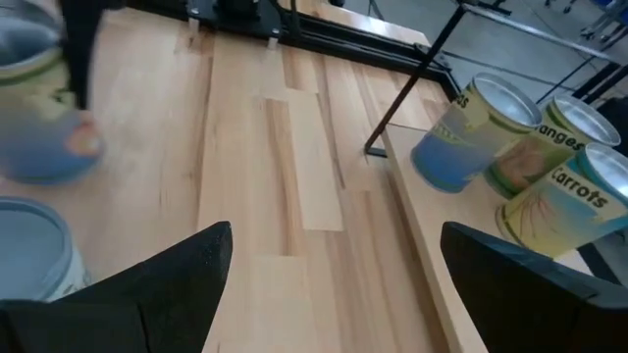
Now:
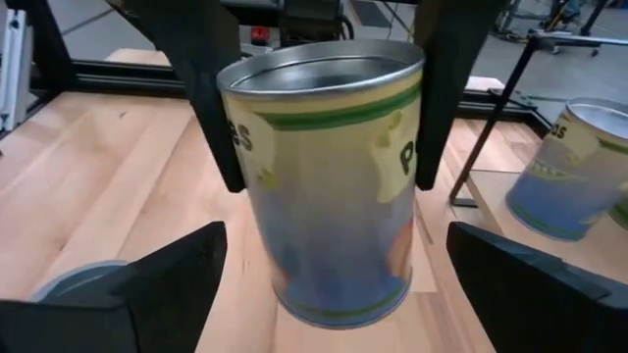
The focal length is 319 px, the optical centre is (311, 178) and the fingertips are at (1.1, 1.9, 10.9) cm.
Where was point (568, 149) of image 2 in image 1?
[466, 118]
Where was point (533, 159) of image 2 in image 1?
[438, 122]
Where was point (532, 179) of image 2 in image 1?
[434, 140]
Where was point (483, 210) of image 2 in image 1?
[391, 161]
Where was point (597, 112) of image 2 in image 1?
[492, 88]
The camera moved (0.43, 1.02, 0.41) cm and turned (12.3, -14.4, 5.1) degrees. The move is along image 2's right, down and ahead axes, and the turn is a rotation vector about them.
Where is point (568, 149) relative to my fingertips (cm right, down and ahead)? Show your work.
Same point in image 1: (466, 118)
Lens distortion: small
Without the rotation = (466, 118) rotated by (-12.3, 14.4, -5.1) degrees = (572, 164)
Shift in y = 164 - 149 = 15 px
Pixels from centre = 164 - 178 = -14 px
Depth = (focal length * move down - pixels from centre * move ahead) / shift = (319 * 1.02 - (-14) * 0.41) / 15 = (325.38 - (-5.74)) / 15 = 331.12 / 15 = 22.1 cm
Right of the camera ~ 18.1 cm
Down from the camera ~ -2.0 cm
From the fingertips = (right, down, depth) - fingertips = (18.1, -2.0, 22.1) - (1.1, 1.9, 10.9) = (17.0, -3.9, 11.2) cm
Is that point where the fingertips would close? no
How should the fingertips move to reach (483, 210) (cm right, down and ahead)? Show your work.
Same point in image 1: (391, 161)
Lens distortion: small
Without the rotation = (391, 161) rotated by (-12.3, 14.4, -5.1) degrees = (487, 220)
Shift in y = 220 - 210 = 10 px
Pixels from centre = 220 - 178 = 42 px
Depth = (focal length * move down - pixels from centre * move ahead) / shift = (319 * 1.02 - 42 * 0.41) / 10 = (325.38 - 17.22) / 10 = 308.16 / 10 = 30.8 cm
Right of the camera ~ 16.8 cm
Down from the camera ~ 3.1 cm
From the fingertips = (right, down, depth) - fingertips = (16.8, 3.1, 30.8) - (1.1, 1.9, 10.9) = (15.7, 1.2, 19.9) cm
Is that point where the fingertips would close? no
